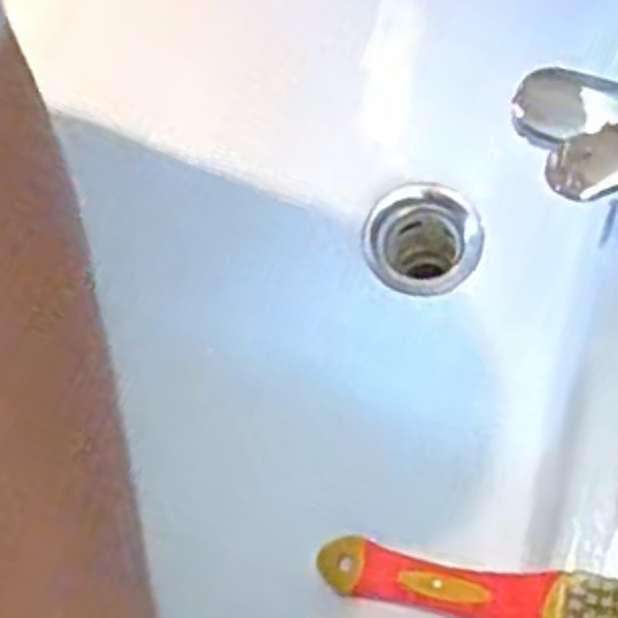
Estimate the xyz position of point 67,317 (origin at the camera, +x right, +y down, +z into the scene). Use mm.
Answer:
(-67, 2, 327)

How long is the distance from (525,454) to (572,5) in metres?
0.227

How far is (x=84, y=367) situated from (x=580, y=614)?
20.8 cm

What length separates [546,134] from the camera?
42.5cm

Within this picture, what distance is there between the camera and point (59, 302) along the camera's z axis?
0.326 metres

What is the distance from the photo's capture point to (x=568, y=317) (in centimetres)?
51.7

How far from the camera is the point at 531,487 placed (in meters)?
0.484

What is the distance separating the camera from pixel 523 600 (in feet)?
1.412

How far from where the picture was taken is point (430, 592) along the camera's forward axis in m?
0.449

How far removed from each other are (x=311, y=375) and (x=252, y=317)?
0.134ft

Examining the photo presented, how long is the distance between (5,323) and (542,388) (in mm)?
267

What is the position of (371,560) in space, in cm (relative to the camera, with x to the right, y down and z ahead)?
(2.6, 9.8, 45.8)

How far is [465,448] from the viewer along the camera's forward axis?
0.510 m

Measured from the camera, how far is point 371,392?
0.533 meters

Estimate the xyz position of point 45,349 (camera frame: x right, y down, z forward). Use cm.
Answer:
(-7.3, 1.1, 33.0)

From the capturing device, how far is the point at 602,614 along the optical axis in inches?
16.36
